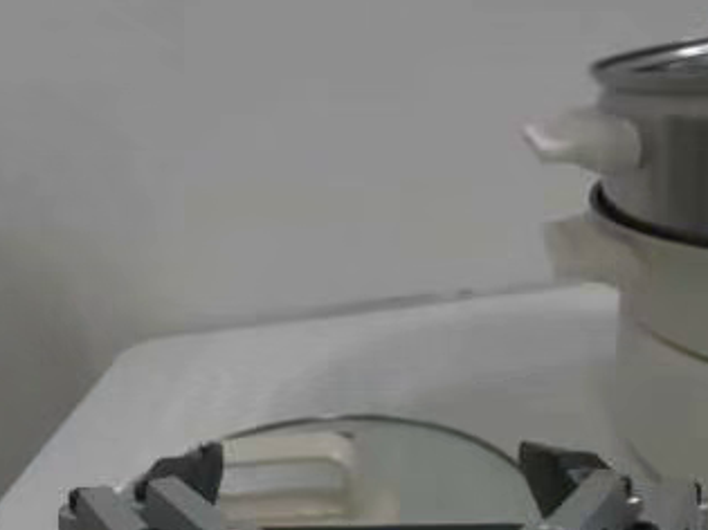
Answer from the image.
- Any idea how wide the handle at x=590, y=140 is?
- The real width of the handle at x=590, y=140 is roughly 51 millimetres.
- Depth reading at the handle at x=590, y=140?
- Relative to the camera, the handle at x=590, y=140 sits at a depth of 346 millimetres.
